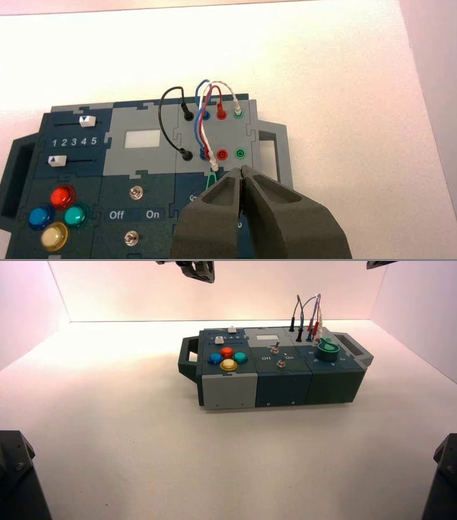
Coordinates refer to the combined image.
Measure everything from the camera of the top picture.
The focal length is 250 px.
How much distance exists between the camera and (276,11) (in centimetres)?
50.8

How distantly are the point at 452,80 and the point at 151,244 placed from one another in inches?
19.16

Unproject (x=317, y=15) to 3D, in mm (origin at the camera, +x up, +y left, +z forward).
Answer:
(228, -178, 495)

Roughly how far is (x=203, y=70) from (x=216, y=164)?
9.57 inches

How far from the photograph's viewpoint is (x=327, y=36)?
47.5cm

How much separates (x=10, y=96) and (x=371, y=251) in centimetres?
69.8

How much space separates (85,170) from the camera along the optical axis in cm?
32.3

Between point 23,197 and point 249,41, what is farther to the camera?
point 249,41

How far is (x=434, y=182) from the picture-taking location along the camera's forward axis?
14.36 inches

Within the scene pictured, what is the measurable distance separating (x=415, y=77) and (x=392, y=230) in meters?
0.26

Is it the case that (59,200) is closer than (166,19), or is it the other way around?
(59,200)

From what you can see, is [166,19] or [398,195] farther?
[166,19]

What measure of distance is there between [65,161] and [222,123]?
0.22 m

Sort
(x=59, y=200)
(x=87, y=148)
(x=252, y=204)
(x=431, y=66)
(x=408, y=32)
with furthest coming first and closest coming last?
(x=408, y=32), (x=431, y=66), (x=87, y=148), (x=59, y=200), (x=252, y=204)

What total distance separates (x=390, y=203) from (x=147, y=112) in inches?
14.79

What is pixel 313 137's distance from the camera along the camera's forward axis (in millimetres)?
405

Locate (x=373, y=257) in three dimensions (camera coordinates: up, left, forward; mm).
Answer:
(-176, -200, 336)

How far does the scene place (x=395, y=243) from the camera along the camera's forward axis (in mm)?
340

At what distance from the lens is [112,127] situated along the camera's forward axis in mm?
344

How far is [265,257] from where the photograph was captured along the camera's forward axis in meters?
0.10

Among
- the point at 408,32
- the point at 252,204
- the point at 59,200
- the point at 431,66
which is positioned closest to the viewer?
the point at 252,204

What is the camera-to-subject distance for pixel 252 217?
0.377 feet

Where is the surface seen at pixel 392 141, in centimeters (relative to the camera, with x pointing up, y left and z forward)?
(-1.8, -26.0, 39.2)
